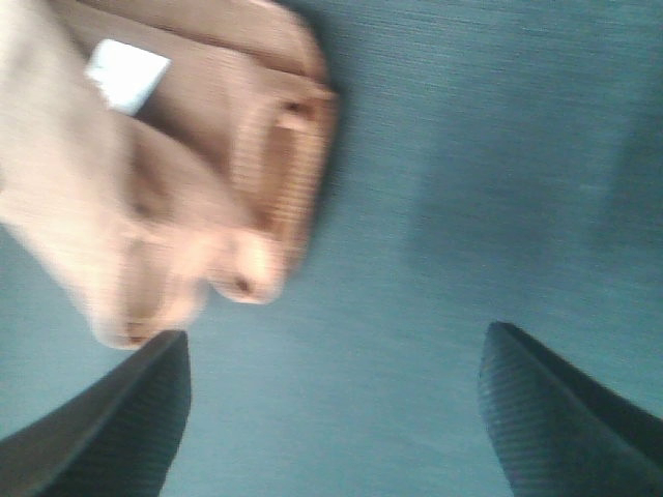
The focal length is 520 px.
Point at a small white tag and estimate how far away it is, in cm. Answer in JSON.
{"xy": [125, 71], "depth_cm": 22.2}
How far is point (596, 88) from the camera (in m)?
0.17
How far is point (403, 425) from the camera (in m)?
0.22
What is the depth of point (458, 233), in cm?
19.6
